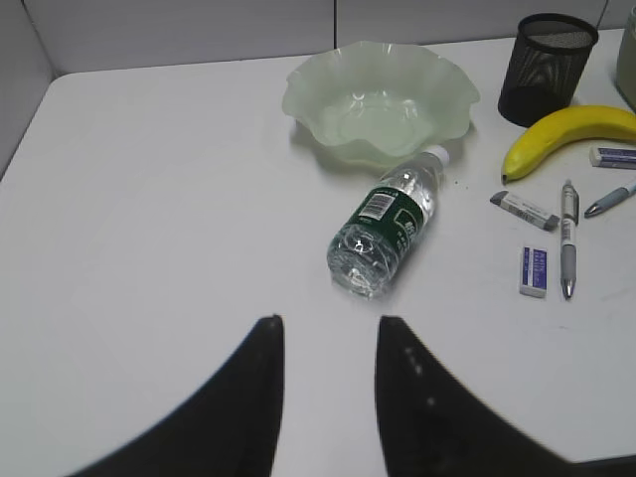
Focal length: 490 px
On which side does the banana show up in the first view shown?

right

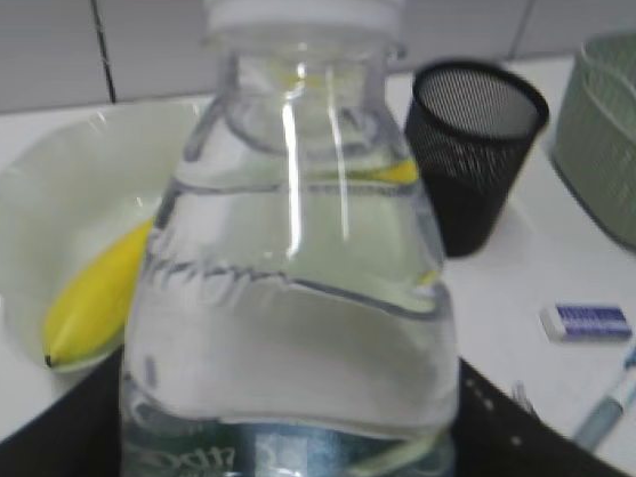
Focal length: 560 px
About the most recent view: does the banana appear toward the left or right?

left

